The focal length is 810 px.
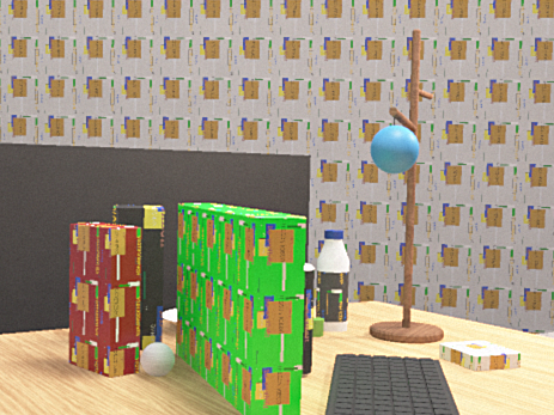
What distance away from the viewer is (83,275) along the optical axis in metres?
0.967

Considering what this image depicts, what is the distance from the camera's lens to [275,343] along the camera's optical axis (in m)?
0.781

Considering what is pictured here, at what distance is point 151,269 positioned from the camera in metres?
1.078

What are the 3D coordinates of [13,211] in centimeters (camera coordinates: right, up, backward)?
(-45.8, -0.6, -138.7)

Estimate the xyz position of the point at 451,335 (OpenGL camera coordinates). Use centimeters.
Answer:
(27.0, -19.8, -125.0)

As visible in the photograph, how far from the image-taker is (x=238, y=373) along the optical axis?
0.812m

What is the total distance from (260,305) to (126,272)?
230mm

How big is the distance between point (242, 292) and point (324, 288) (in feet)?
1.513

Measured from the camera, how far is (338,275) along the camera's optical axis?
124.6 centimetres

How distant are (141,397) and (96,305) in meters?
0.146

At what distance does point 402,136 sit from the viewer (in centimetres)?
109.5

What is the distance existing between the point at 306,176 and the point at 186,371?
2.777 ft

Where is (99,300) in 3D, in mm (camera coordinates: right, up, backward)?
(-209, -110, -940)

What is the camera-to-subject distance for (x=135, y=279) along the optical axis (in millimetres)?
947

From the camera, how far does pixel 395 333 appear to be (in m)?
1.183

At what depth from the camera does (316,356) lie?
107.3 centimetres
